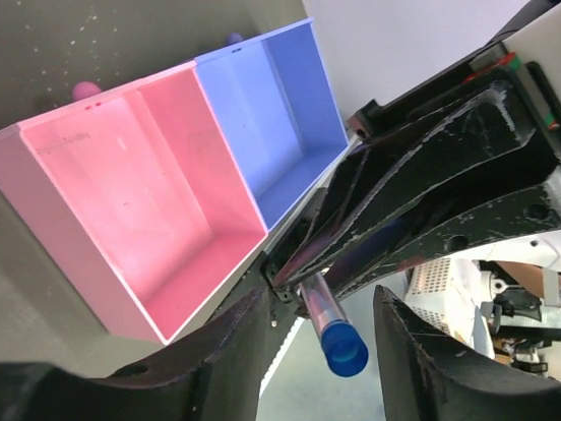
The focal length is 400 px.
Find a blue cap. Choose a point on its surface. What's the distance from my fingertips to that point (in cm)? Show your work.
Where the fingertips would meet: pixel (319, 296), depth ≈ 14.9 cm
Blue cap: pixel (343, 345), depth ≈ 11.9 cm
Forward = object depth - fingertip depth = 11.9 - 14.9 = -3.0 cm
Right of the fingertips ≈ 0.7 cm
Down from the fingertips ≈ 1.1 cm
Distance = √(forward² + right² + down²) = √((-3.0)² + 0.7² + 1.1²) = 3.3 cm
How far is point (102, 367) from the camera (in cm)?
31.9
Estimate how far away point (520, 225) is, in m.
0.15
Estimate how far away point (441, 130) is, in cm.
14.0
